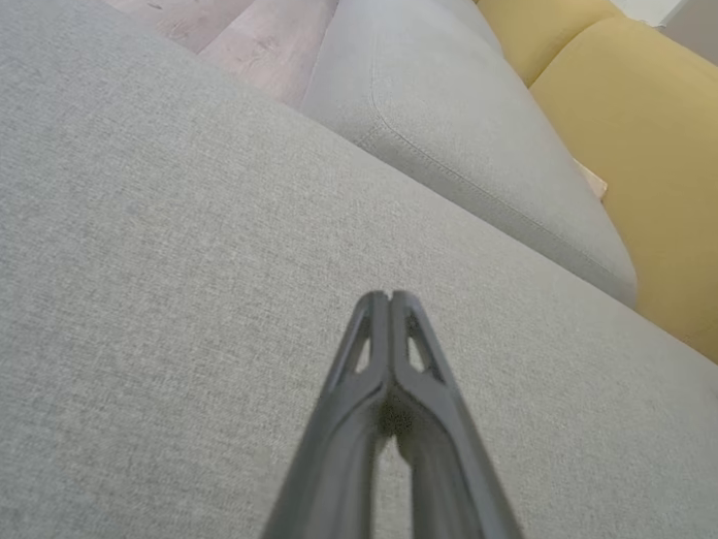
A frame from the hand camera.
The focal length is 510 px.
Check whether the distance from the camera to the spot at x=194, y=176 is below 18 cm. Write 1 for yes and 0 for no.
0
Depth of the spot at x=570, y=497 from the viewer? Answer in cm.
25.6 cm
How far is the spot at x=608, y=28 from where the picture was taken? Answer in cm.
139.2 cm
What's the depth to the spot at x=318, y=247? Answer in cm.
28.2 cm
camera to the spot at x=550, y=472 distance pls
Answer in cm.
26.0 cm
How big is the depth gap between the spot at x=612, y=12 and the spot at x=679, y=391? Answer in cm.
109.8 cm
